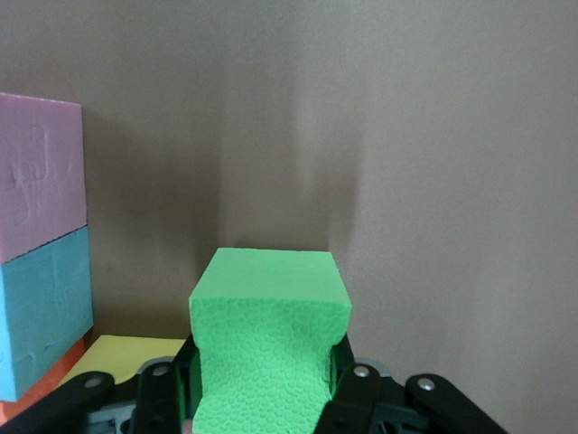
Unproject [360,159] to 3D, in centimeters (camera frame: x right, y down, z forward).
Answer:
(3.5, -3.1, 17.6)

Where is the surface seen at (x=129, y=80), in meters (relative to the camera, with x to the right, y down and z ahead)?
(-0.077, -0.067, 0.165)

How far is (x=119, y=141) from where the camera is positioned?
172 mm

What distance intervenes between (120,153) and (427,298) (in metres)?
0.181

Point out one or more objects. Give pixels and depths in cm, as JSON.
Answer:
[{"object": "single green cube", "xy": [266, 297], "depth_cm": 12.6}]

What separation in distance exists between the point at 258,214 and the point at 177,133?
57mm

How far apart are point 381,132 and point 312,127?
34mm

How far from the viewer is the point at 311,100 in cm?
16.9

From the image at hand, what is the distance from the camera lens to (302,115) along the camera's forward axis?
0.559ft

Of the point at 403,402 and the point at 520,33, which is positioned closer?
the point at 403,402

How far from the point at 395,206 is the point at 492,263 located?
6.5 cm

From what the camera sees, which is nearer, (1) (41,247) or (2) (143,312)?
(1) (41,247)

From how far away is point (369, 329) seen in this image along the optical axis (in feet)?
0.658

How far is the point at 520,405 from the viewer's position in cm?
21.6

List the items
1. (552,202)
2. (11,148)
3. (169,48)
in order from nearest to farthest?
1. (11,148)
2. (169,48)
3. (552,202)

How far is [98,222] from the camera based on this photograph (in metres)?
0.183

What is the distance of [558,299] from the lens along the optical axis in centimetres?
19.8

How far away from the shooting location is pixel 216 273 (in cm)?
14.4
